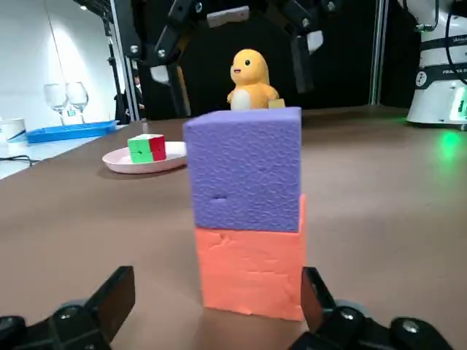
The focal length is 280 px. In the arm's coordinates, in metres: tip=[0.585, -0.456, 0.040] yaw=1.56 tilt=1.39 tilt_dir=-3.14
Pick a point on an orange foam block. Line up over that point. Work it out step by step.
Orange foam block: pixel (252, 270)
Where the gripper would land: (227, 329)
Offset right in the image ≈ 0.018 m
Offset up in the image ≈ 0.011 m
Image right, in the arm's axes = (cos(yaw), sin(yaw)) = (cos(1.56), sin(1.56)) = (0.011, 1.000)
Image up, in the arm's axes = (-sin(yaw), cos(yaw)) = (-1.000, 0.011)
Move = offset right × image right + offset up × image up = 0.018 × (0.011, 1.000) + 0.011 × (-1.000, 0.011) = (-0.011, 0.018) m
New position = tip + move = (0.585, -0.456) + (-0.011, 0.018) = (0.574, -0.438) m
Length of the move = √((-0.011)² + 0.018²) = 0.021 m
Lined up to begin with (within 0.02 m)? 0.021 ≥ 0.02, so no
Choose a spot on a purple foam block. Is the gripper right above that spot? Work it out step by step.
Purple foam block: pixel (245, 168)
Where the gripper would land: (227, 329)
Offset right in the image ≈ 0.019 m
Offset up in the image ≈ 0.009 m
Image right, in the arm's axes = (cos(yaw), sin(yaw)) = (cos(1.56), sin(1.56)) = (0.011, 1.000)
Image up, in the arm's axes = (-sin(yaw), cos(yaw)) = (-1.000, 0.011)
Move = offset right × image right + offset up × image up = 0.019 × (0.011, 1.000) + 0.009 × (-1.000, 0.011) = (-0.009, 0.019) m
New position = tip + move = (0.585, -0.456) + (-0.009, 0.019) = (0.576, -0.437) m
Length of the move = √((-0.009)² + 0.019²) = 0.021 m
Lined up (within 0.02 m)? 0.021 ≥ 0.02, so no
